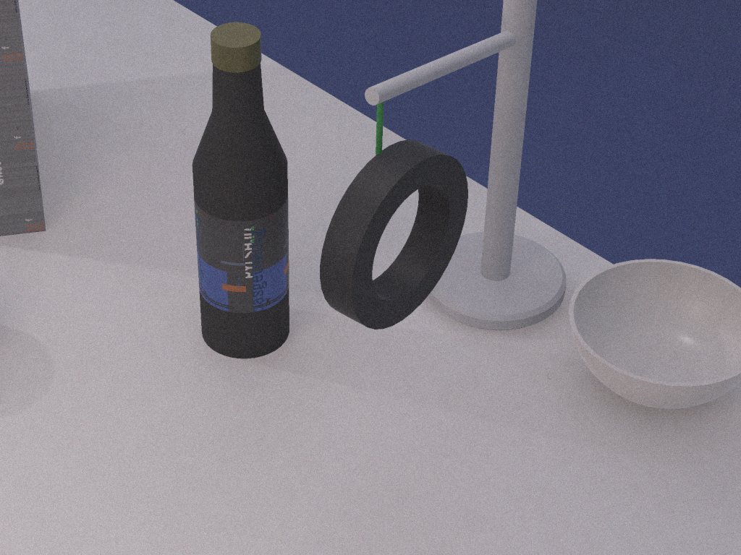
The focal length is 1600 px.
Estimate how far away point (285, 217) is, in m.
1.025
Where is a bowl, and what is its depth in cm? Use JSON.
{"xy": [659, 332], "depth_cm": 109.3}
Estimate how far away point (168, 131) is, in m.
1.284
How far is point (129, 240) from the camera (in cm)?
117.2
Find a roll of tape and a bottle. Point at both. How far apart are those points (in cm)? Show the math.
Roll of tape: at (370, 222), depth ≈ 91.1 cm
Bottle: at (241, 207), depth ≈ 99.5 cm
Offset in the image plane ≈ 8.1 cm
Depth offset = 99.5 - 91.1 = 8.4 cm
Straight-line distance = √(offset in the image plane² + depth offset²) = √(8.1² + 8.4²) = 11.7 cm
